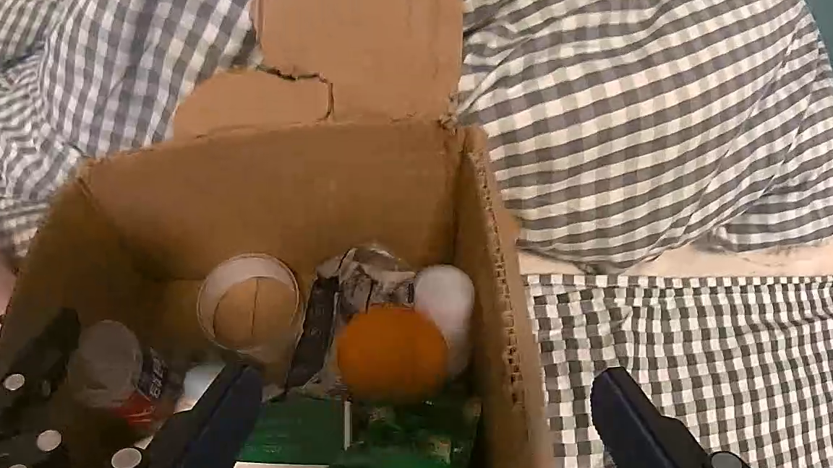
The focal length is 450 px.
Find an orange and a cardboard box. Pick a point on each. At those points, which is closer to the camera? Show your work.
Orange: pixel (390, 351), depth ≈ 21.6 cm
Cardboard box: pixel (309, 158), depth ≈ 26.9 cm
Depths: 21.6 < 26.9
Answer: orange
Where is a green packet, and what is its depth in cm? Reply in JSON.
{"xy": [410, 455], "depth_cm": 18.9}
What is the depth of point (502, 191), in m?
0.286
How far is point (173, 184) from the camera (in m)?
0.265
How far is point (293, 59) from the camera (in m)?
0.235
